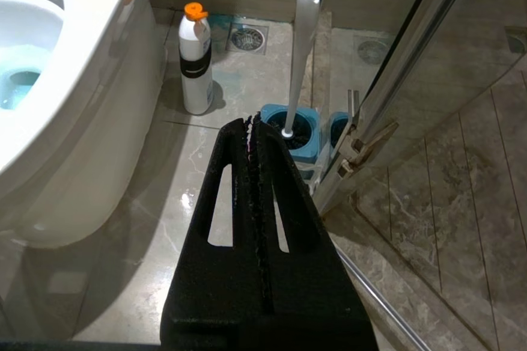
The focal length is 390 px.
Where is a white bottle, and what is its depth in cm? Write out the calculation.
Location: (195, 40)
Edge pixels: (180, 59), (210, 57)
Size in pixels = sqrt((210 - 180)^2 + (59 - 57)^2) = 30 px
Actual size: about 5.7 cm
Distance = focal length * actual size / size in pixels = 390 * 5.7 / 30 = 74.1 cm
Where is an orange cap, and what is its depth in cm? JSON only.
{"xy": [195, 14], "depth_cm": 65.5}
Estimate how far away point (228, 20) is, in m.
1.042
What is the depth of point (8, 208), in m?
0.430
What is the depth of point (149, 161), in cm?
82.8
